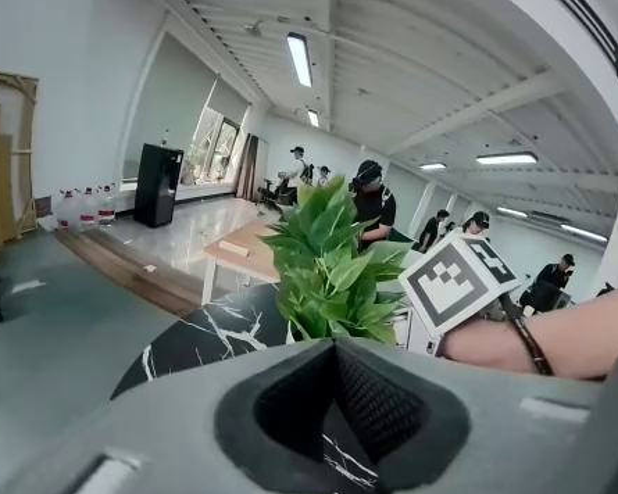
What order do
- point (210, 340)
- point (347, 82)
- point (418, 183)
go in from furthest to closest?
point (418, 183)
point (347, 82)
point (210, 340)

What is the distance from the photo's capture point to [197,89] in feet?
9.799

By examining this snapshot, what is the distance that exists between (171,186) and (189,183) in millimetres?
1501

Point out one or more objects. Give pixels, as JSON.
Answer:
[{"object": "plant", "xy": [328, 264]}]

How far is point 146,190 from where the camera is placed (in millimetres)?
2414

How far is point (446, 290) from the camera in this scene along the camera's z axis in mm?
151

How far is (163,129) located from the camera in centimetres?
273.0

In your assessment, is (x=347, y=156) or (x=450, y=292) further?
(x=347, y=156)

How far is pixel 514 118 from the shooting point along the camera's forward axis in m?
1.550

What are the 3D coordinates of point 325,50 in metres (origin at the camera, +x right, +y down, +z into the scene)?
(0.133, -2.321, 1.912)

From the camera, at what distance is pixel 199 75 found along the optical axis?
2.807m

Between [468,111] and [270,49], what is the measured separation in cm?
295.2

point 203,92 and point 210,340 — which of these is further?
point 203,92

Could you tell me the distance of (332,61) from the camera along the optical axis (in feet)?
7.189

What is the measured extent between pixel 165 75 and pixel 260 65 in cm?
171.8

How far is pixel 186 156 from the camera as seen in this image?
3616 mm

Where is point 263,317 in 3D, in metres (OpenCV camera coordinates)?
(-0.086, 0.129, 0.378)

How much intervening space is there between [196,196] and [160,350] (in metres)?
4.722
